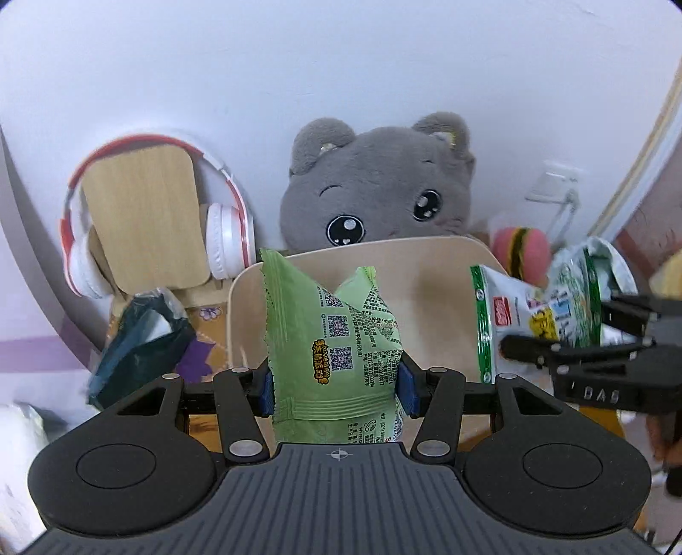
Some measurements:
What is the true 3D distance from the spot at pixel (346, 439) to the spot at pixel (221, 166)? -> about 27.4 centimeters
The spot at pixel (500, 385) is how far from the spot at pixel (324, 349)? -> about 6.6 centimeters
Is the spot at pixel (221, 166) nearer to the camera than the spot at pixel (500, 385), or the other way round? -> the spot at pixel (500, 385)
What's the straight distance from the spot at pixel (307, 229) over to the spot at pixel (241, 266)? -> about 8.2 centimeters
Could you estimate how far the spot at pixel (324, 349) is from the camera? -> about 12.2 centimeters
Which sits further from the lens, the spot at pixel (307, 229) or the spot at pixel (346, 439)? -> the spot at pixel (307, 229)
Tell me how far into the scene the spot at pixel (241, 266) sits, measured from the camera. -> about 33.1 centimeters
